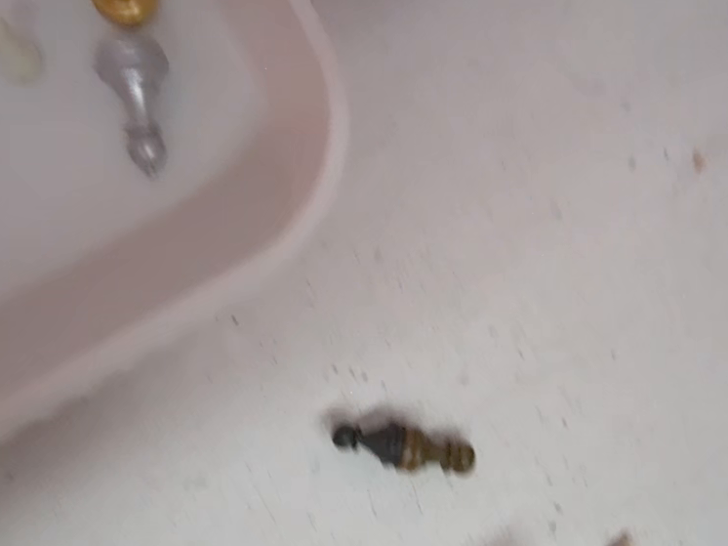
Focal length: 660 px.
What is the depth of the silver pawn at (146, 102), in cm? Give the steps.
Real span ≈ 4.5 cm
Edges: (119, 33), (165, 152)
Apparent span = √((165 − 119)² + (152 − 33)²) = 128 px
Distance from the camera = focal length × real span / apparent span = 660 × 4.5 / 128 = 23.2 cm
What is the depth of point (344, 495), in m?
0.234
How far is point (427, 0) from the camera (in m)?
0.259
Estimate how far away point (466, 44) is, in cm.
25.7
